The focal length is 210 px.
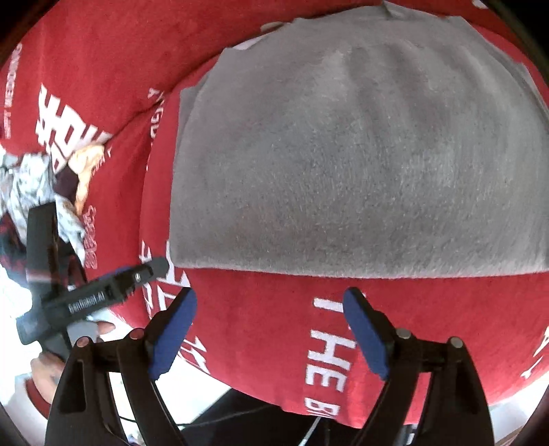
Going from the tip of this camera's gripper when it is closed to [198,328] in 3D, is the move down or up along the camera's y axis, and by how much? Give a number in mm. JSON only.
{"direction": "down", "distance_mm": 71}

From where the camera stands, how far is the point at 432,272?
111mm

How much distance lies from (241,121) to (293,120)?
0.053 metres

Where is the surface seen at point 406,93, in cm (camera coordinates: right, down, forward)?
(11.0, -11.5, 11.7)

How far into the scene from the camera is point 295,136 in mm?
160

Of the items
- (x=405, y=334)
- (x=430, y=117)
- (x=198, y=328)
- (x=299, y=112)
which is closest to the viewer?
(x=405, y=334)

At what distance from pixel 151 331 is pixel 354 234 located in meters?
0.132

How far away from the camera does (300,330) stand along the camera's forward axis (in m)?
0.170

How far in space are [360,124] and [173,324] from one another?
0.176 meters

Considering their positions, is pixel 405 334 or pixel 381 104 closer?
pixel 405 334

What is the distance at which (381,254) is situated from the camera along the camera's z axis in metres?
0.127

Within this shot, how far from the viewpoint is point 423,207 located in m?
0.115

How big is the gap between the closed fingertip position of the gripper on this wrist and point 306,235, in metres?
0.050

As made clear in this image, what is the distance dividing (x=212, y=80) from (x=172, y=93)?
0.519ft

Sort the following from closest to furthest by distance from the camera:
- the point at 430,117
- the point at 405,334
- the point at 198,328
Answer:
the point at 405,334, the point at 430,117, the point at 198,328

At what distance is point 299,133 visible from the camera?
0.159 m

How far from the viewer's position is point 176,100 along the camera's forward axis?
0.909 ft

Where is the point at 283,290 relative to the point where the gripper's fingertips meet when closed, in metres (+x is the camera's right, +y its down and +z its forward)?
(0.010, 0.010, 0.045)

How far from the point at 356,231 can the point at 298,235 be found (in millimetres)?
43

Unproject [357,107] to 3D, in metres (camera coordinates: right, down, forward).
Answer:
(0.069, -0.101, 0.137)

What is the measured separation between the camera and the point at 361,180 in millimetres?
136

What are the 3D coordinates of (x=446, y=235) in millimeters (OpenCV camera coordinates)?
(118, 0, 107)

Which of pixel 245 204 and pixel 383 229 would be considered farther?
pixel 245 204

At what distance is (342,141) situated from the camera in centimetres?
14.3

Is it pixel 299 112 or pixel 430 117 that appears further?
pixel 299 112

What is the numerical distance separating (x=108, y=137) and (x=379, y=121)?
1.835 ft

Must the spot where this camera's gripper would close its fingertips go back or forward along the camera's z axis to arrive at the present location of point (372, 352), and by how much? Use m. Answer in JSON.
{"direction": "back", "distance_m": 0.055}
